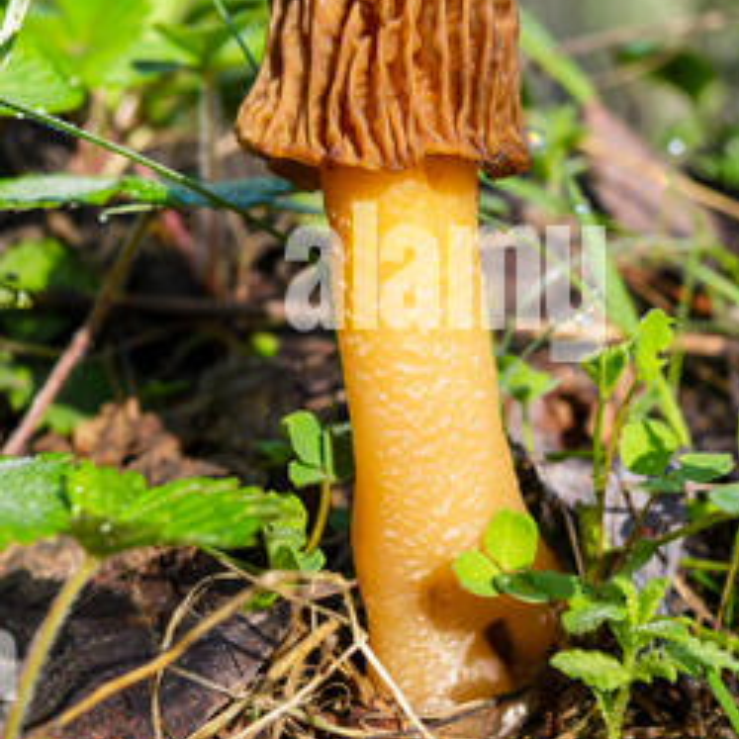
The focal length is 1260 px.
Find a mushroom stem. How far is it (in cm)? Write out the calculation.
Position in the image: (428, 431)
Edges: (399, 176), (458, 704)
Size in the image = √((458 − 399)² + (704 − 176)²) = 531 px
True size ≈ 7.3 cm
Depth = focal length × true size ÷ size in the image = 1260 × 7.3 ÷ 531 = 17.3 cm
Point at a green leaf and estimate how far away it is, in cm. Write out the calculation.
Position in the image: (161, 511)
Edges: (69, 503), (274, 511)
Size in the image = √((274 − 69)² + (511 − 503)²) = 205 px
True size ≈ 2.2 cm
Depth = focal length × true size ÷ size in the image = 1260 × 2.2 ÷ 205 = 13.5 cm
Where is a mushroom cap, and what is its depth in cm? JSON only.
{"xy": [387, 31], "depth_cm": 16.2}
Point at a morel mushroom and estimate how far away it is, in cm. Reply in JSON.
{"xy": [399, 197], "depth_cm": 17.1}
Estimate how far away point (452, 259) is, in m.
0.175
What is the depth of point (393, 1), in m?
0.162
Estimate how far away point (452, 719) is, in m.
0.170
